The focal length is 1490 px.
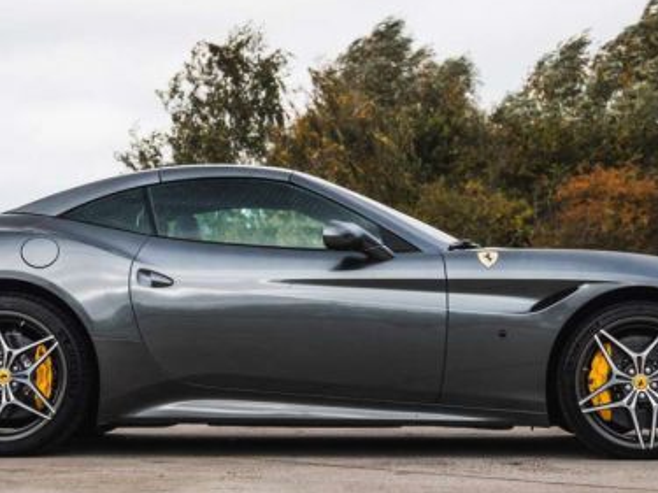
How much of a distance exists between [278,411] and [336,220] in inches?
35.7

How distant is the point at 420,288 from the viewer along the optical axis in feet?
21.5

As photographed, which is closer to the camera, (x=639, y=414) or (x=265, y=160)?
(x=639, y=414)

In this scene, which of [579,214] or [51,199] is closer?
[51,199]

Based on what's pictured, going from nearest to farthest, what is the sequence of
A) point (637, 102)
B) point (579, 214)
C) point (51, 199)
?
point (51, 199), point (579, 214), point (637, 102)

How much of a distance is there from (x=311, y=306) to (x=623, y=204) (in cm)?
1995

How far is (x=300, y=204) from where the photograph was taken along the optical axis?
6.82 m

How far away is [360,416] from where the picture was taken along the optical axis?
6.54 m

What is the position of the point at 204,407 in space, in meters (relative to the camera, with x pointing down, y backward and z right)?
(0.71, -6.57, -0.55)

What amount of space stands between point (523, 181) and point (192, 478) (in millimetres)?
35665

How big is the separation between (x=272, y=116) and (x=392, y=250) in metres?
26.2

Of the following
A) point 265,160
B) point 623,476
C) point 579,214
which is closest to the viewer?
point 623,476

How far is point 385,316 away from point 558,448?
3.93ft

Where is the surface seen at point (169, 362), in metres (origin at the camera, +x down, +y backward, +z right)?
(0.51, -6.59, -0.71)

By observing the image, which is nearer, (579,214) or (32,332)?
(32,332)

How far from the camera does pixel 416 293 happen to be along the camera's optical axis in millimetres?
6542

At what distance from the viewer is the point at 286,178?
22.6ft

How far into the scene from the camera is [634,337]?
6553 mm

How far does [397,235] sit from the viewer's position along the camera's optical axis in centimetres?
669

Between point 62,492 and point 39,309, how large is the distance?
58.5 inches

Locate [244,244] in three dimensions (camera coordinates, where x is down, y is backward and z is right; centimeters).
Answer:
(-1, -676, -38)

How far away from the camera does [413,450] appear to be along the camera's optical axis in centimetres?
706

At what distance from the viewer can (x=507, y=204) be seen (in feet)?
87.4
